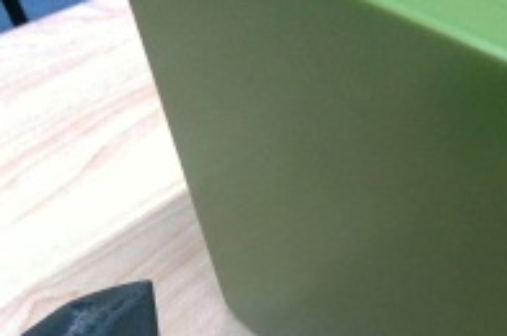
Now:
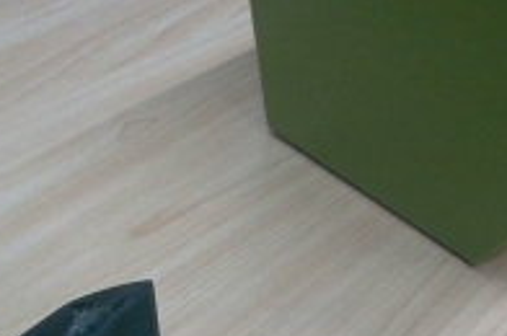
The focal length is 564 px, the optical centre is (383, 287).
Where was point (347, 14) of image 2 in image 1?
[315, 235]
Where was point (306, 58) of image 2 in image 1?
[262, 259]
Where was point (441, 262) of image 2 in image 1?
out of view
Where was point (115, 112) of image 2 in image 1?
[24, 286]
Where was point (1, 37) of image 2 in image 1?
out of view
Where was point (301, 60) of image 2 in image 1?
[256, 259]
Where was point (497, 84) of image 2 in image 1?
out of view
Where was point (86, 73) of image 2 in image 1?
out of view
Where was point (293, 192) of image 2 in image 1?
out of view
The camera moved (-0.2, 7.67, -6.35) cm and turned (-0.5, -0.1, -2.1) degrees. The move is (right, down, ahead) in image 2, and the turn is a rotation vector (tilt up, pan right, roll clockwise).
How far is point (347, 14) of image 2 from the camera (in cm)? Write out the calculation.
Match in image 1: (315, 235)
Lens distortion: small
Corrected for the turn = (315, 235) rotated by (0.5, 0.1, 2.1) degrees = (318, 228)
Disparity in y = 228 − 14 = 214 px
Pixels from centre = 228 − 287 = -59 px
Depth = (focal length × move down − pixels from centre × move ahead) ÷ disparity = (564 × 7.67 − (-59) × (-6.35)) ÷ 214 = (4325.88 − 374.65) ÷ 214 = 3951.23 ÷ 214 = 18.5 cm
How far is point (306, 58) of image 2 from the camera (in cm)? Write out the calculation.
Match in image 1: (262, 259)
Lens distortion: small
Corrected for the turn = (262, 259) rotated by (0.5, 0.1, 2.1) degrees = (264, 250)
Disparity in y = 250 − 58 = 192 px
Pixels from centre = 250 − 287 = -37 px
Depth = (focal length × move down − pixels from centre × move ahead) ÷ disparity = (564 × 7.67 − (-37) × (-6.35)) ÷ 192 = (4325.88 − 234.95) ÷ 192 = 4090.93 ÷ 192 = 21.3 cm
